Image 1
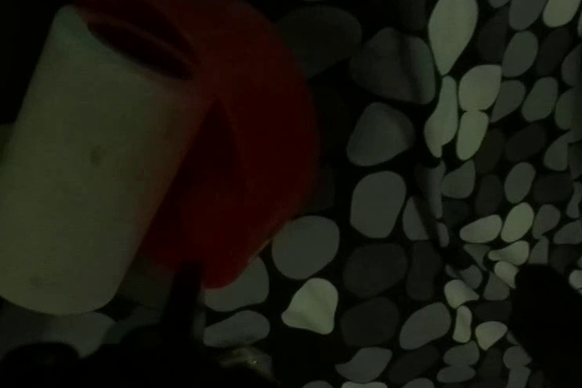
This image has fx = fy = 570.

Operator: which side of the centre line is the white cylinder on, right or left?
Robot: Left
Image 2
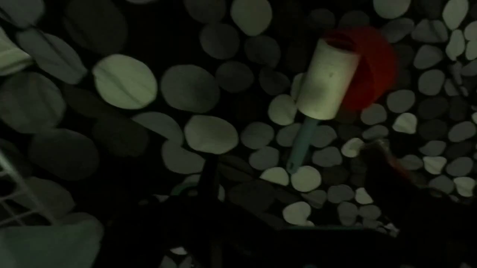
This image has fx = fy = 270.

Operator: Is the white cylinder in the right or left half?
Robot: Right
